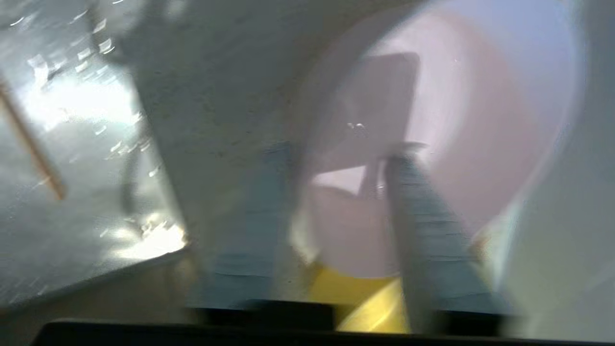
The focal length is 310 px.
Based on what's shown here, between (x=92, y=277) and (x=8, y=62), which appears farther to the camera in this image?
(x=92, y=277)

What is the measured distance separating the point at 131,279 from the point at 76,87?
0.755 ft

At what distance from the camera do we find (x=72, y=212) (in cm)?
33.0

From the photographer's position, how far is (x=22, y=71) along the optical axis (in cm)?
26.6

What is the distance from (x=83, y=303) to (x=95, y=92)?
0.253m

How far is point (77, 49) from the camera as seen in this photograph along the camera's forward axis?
0.889ft

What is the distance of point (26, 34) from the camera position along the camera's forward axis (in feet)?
0.842

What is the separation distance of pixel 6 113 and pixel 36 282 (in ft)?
0.627

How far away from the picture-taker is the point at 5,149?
28.6 cm

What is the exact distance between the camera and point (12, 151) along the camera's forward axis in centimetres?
28.9

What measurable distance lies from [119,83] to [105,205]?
0.454ft

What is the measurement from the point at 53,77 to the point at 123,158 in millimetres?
93

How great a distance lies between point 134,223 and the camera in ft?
1.173

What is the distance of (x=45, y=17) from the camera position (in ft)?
0.838

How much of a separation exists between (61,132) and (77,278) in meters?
0.175

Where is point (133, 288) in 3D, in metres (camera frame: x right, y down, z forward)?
(-0.217, 0.140, 0.376)

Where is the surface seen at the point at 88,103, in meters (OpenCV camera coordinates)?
(-0.211, -0.067, 0.292)

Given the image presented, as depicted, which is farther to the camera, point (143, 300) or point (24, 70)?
point (143, 300)

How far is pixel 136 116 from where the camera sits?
309mm

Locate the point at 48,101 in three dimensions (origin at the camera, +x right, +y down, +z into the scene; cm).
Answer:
(-24.1, -6.7, 28.1)
